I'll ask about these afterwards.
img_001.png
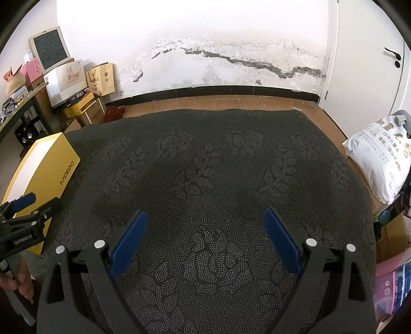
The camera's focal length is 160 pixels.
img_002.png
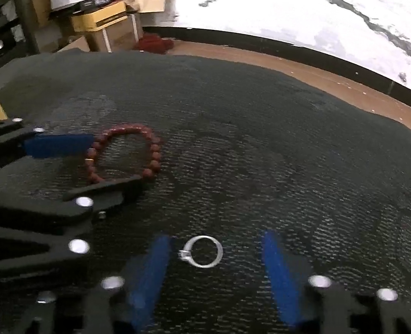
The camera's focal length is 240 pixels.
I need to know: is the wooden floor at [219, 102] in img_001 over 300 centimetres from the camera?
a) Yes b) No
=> b
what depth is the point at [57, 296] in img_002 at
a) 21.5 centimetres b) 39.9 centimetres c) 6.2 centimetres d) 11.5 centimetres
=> c
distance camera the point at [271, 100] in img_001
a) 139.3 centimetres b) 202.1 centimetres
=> a
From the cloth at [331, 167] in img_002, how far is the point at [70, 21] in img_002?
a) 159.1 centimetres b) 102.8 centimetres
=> a
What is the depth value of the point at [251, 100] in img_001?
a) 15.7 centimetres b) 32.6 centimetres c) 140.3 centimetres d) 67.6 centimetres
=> c
